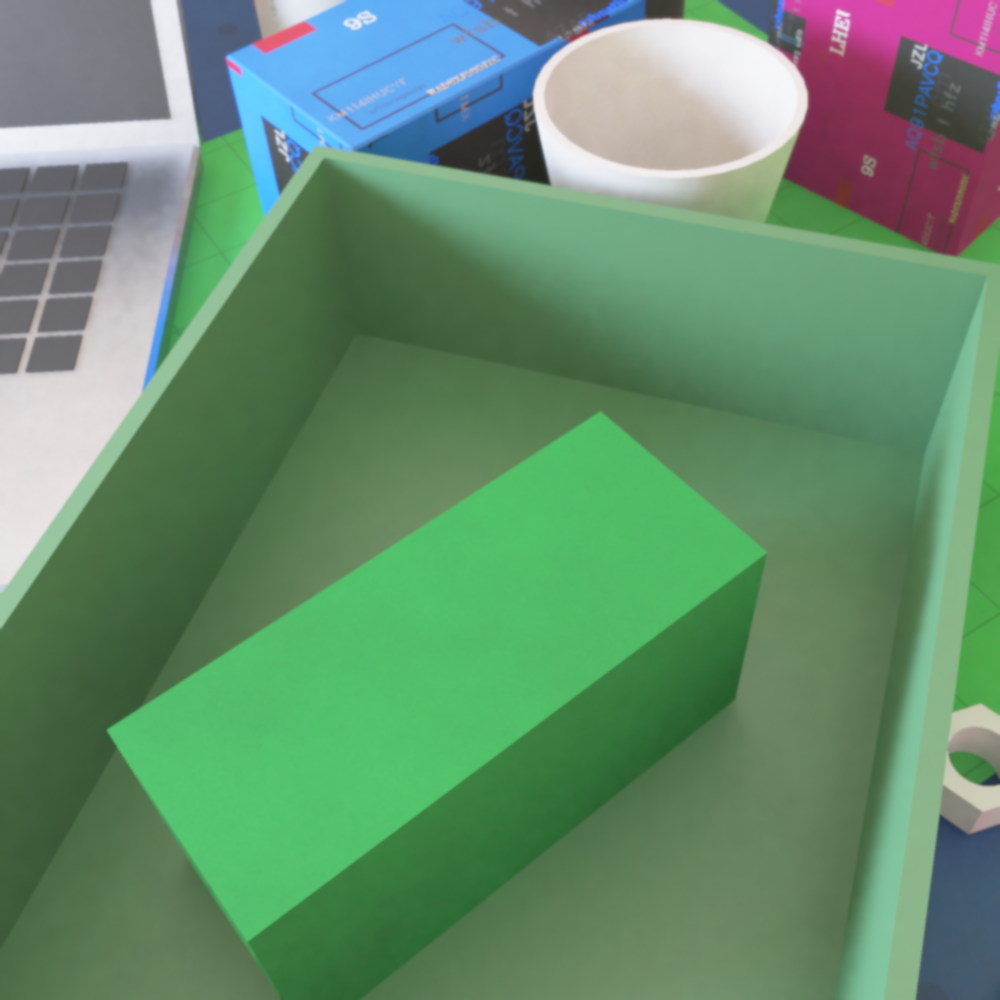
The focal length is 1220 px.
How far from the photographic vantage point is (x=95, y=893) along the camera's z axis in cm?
30.1

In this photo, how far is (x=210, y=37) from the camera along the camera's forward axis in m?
0.547

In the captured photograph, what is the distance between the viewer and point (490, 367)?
1.333ft

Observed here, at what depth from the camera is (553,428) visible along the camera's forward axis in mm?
388

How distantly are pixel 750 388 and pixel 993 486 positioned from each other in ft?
0.258

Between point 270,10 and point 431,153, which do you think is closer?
point 431,153

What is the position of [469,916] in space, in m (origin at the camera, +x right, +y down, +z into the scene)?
(-0.007, 0.100, 0.293)

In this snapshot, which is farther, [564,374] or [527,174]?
[527,174]

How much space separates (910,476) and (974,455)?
9.0cm

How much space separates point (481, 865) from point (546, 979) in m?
0.032

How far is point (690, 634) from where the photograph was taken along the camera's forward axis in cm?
27.4

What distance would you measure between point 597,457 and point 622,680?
5.7 cm

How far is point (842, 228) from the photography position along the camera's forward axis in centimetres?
44.6

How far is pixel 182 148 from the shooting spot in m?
0.475

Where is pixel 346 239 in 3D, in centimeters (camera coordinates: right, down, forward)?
(-4.9, -8.2, 38.6)

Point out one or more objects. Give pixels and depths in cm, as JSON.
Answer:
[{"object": "nut", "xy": [960, 792], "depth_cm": 29.6}, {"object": "block", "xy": [449, 709], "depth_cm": 25.2}]

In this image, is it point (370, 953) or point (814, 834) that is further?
point (814, 834)

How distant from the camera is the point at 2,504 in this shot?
367 mm
